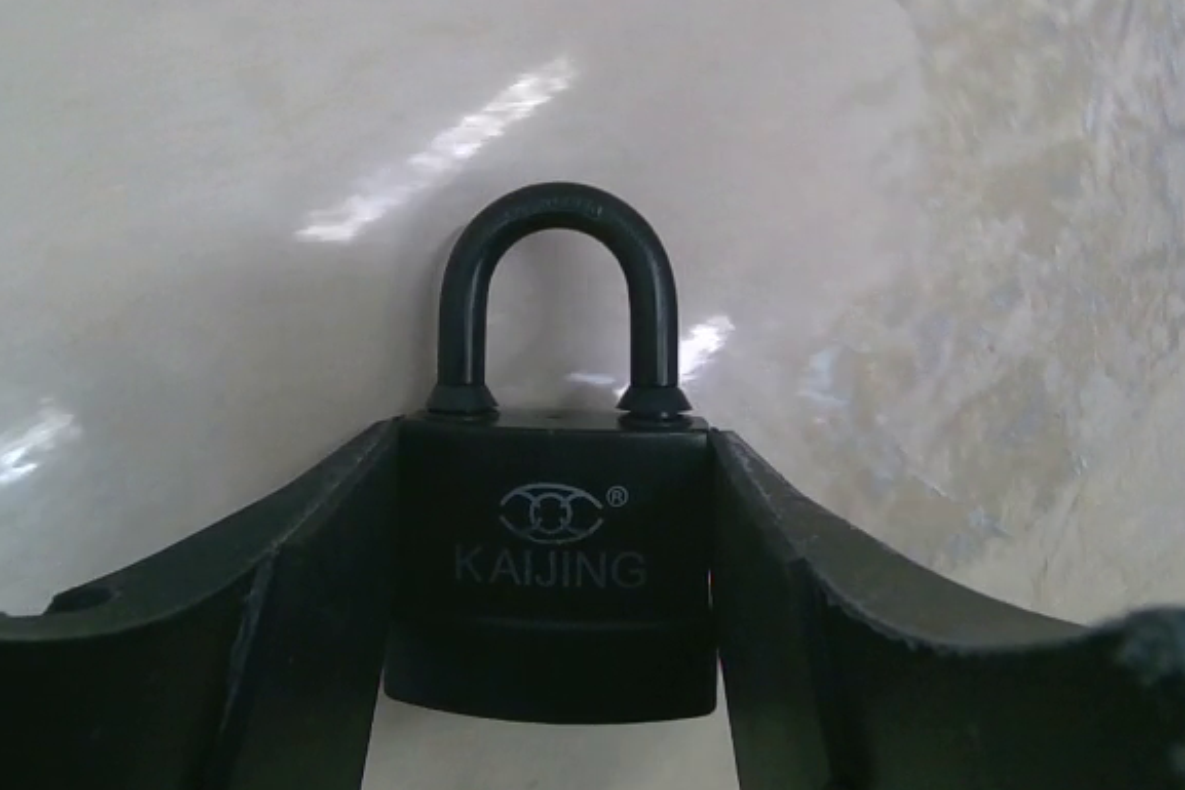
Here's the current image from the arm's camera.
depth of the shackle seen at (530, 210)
approx. 13.8 cm
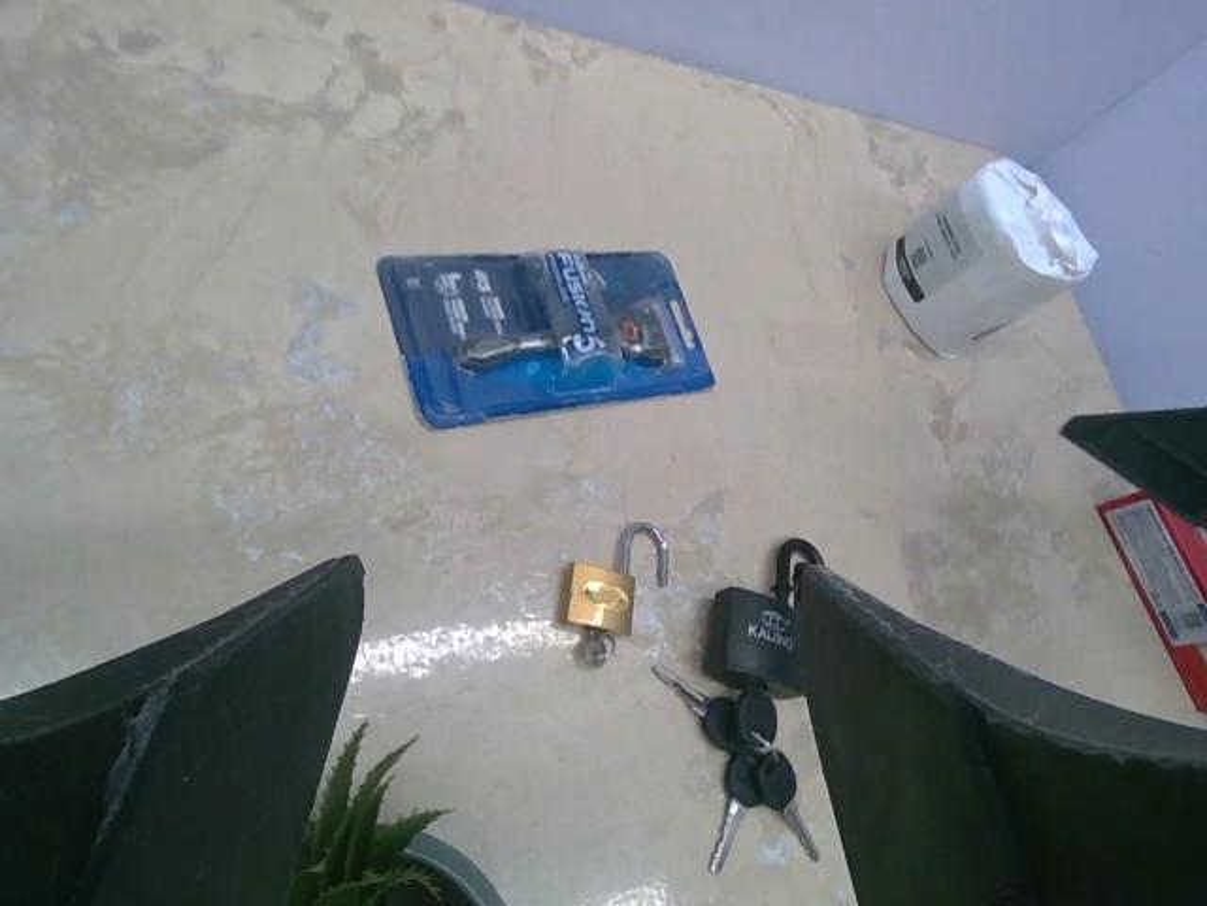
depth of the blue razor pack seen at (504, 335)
approx. 40.8 cm
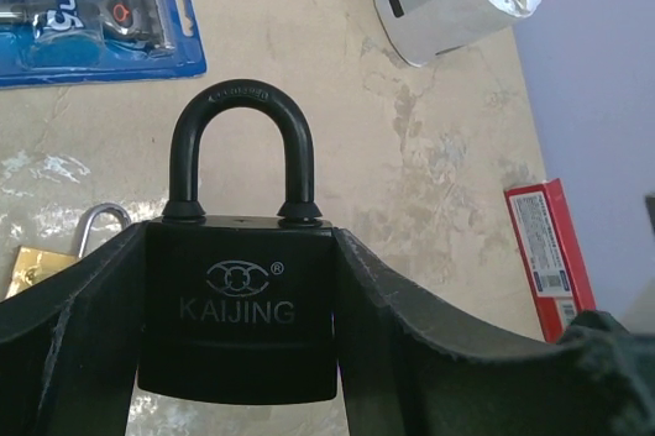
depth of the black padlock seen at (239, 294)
approx. 12.5 cm
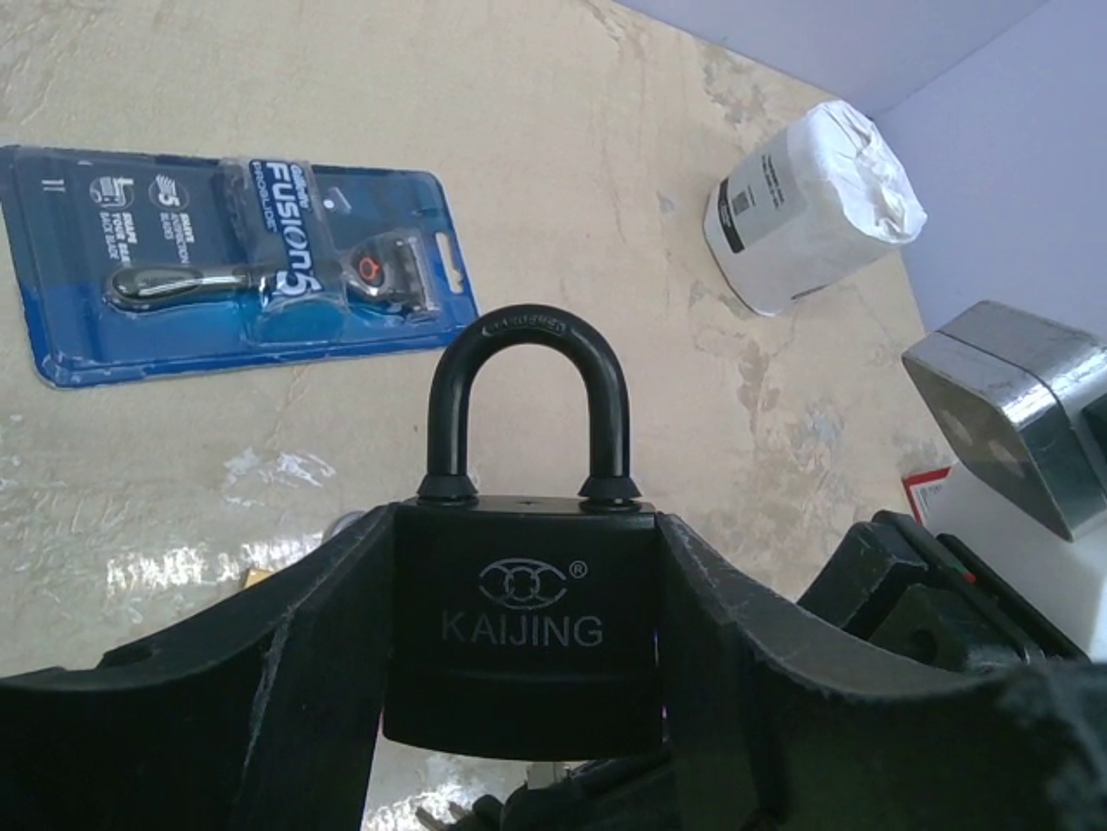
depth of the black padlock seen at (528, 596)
approx. 12.5 cm
